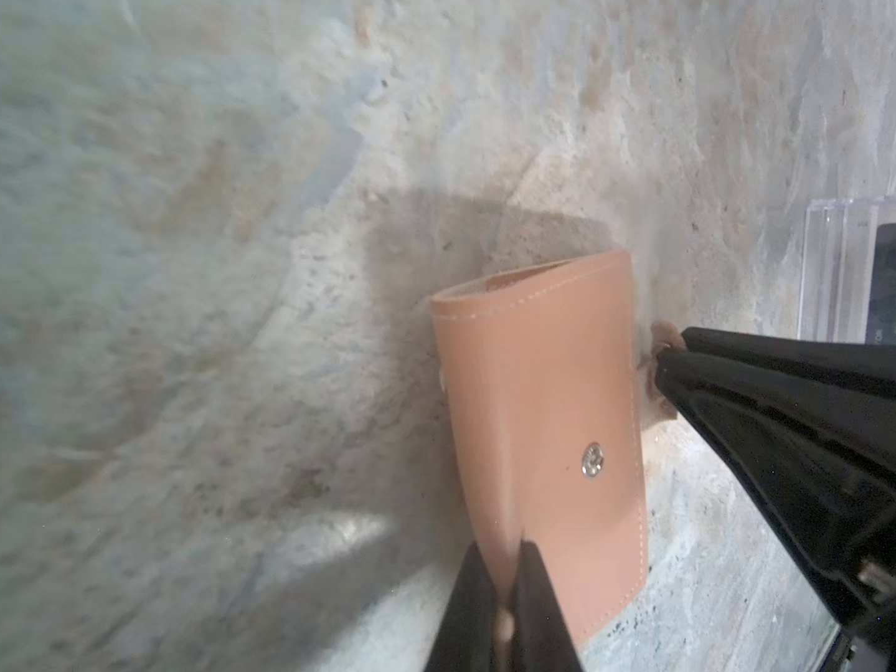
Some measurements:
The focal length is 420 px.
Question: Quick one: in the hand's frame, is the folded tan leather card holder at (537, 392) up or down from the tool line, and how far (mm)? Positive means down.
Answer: -31

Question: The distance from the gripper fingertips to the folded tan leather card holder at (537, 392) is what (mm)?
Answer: 36

